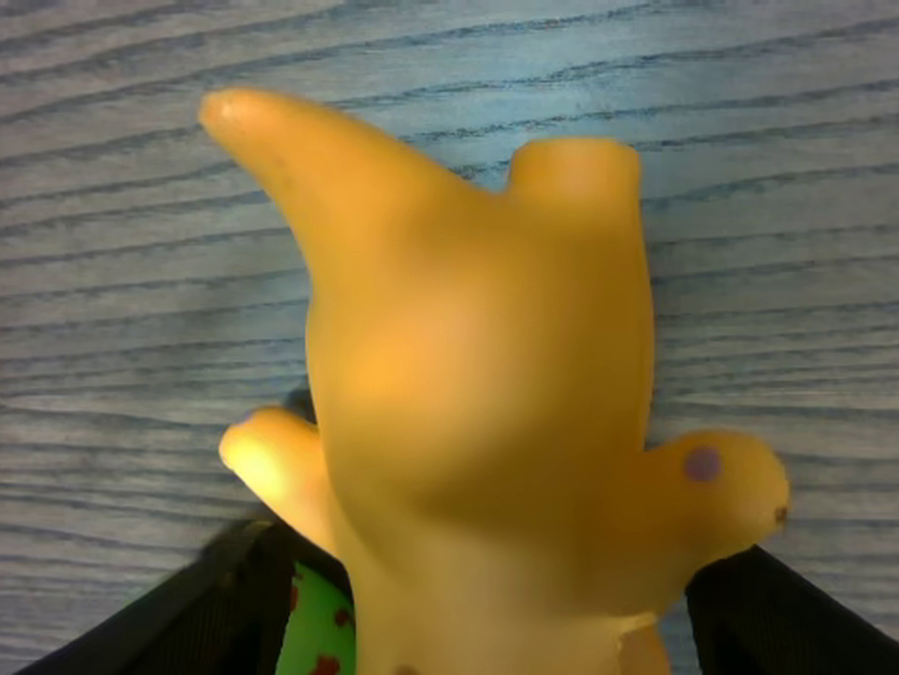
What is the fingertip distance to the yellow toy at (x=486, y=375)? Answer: Looks like 3.3 cm.
